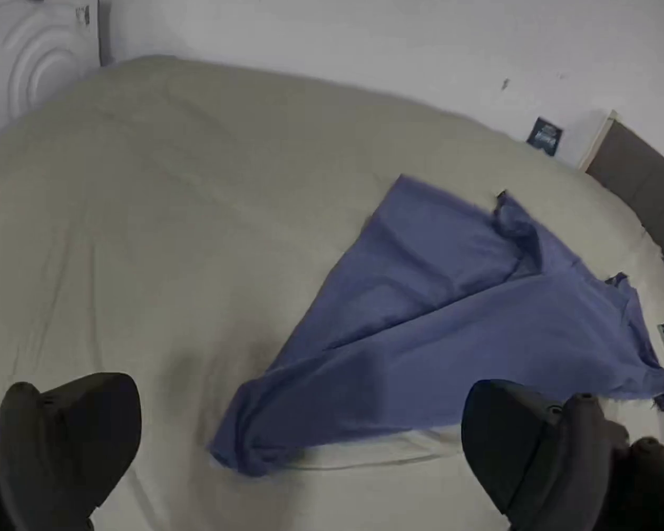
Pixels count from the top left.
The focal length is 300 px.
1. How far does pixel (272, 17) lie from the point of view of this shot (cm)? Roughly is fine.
76 cm
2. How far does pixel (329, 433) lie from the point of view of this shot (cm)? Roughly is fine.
19 cm
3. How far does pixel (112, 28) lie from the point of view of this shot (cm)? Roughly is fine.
70 cm
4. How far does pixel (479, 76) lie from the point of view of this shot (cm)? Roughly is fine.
88 cm
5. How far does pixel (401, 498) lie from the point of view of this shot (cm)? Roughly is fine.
17 cm
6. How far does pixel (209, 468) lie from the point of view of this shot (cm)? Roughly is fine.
16 cm
